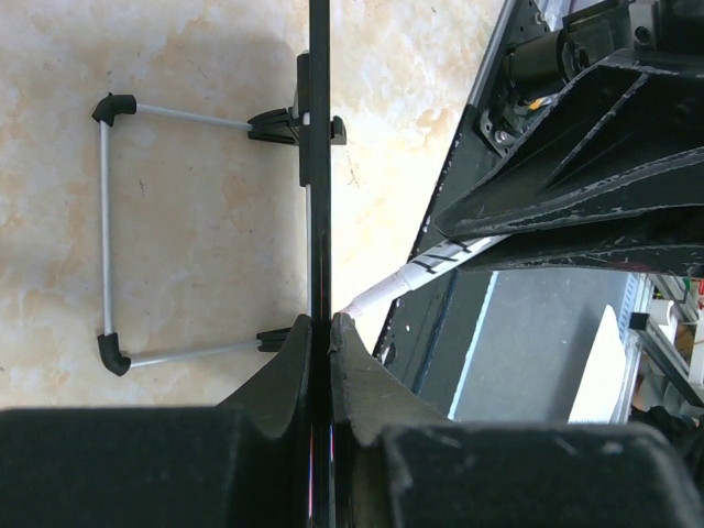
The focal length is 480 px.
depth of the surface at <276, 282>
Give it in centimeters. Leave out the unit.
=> 33.9
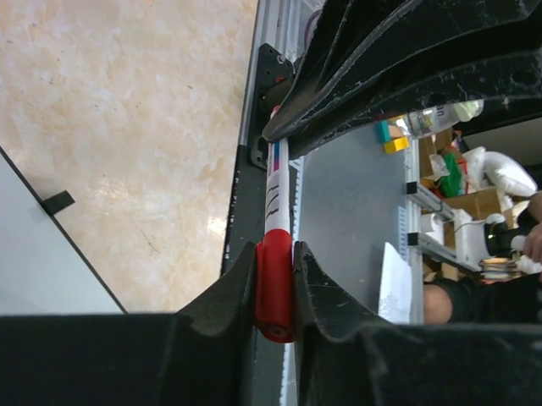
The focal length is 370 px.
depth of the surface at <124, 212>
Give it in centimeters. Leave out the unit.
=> 36.2
